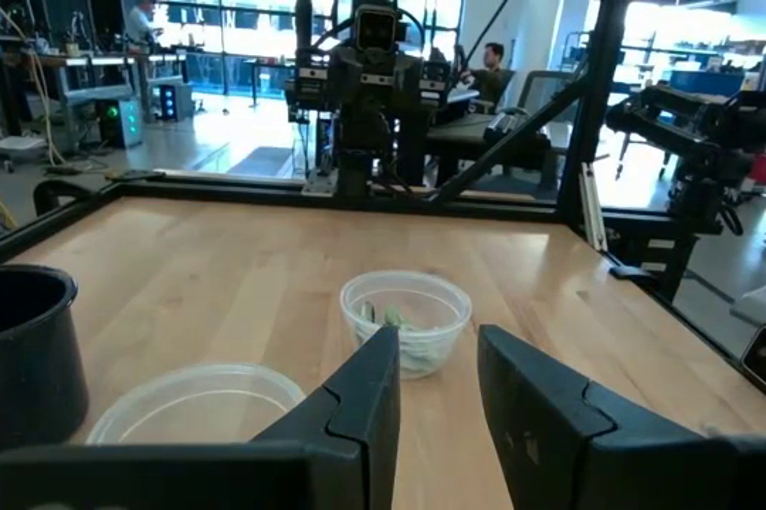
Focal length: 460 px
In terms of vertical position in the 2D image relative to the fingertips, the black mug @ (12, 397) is further down.
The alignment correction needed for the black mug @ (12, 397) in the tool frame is 21.7cm to the left and 9.9cm down.
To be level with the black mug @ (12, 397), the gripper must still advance 10.9cm.
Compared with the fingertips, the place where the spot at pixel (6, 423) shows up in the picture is lower.
